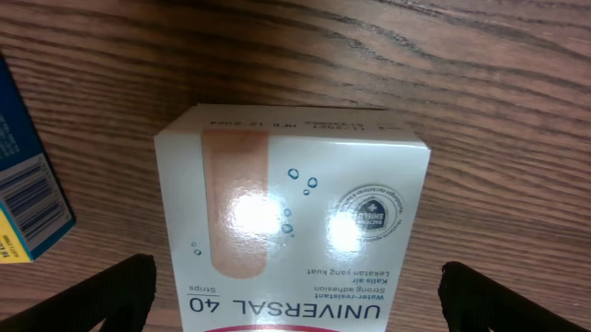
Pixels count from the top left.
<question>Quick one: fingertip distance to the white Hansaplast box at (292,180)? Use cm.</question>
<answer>3.0 centimeters</answer>
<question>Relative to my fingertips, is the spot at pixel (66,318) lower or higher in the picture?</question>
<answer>lower</answer>
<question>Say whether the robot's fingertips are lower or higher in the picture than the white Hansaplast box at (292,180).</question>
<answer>lower</answer>
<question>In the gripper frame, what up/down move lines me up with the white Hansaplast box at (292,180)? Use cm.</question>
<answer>up: 2.9 centimeters</answer>
